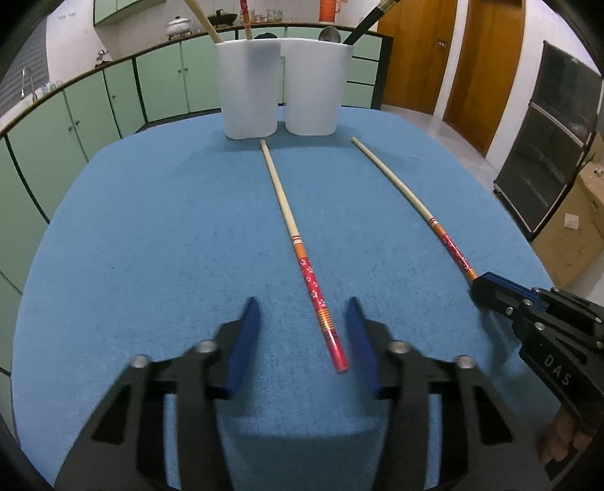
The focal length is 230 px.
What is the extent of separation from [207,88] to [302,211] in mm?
2005

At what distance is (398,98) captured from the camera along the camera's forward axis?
2.085 meters

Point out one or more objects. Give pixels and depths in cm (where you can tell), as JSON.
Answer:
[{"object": "blue table mat", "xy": [150, 226], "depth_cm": 16.0}, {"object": "dark spoon", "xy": [329, 35]}]

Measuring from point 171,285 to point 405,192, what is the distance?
20.4cm

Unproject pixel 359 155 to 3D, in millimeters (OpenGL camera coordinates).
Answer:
(61, 102, -237)

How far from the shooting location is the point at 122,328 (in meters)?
0.107

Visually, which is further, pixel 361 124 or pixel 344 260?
pixel 361 124

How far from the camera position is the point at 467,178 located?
239 mm

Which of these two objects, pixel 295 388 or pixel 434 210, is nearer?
pixel 295 388

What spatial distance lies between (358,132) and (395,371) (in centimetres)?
29.4

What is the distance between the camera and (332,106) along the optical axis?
23.8 centimetres

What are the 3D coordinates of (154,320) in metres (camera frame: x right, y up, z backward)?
(-0.089, -0.043, -0.113)

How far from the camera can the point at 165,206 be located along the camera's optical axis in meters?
0.175

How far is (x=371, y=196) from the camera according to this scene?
7.57 inches

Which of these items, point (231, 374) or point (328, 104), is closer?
point (231, 374)

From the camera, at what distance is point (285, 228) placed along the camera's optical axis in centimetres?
16.3

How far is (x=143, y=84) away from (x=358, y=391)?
7.839ft

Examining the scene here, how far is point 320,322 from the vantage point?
0.120 m
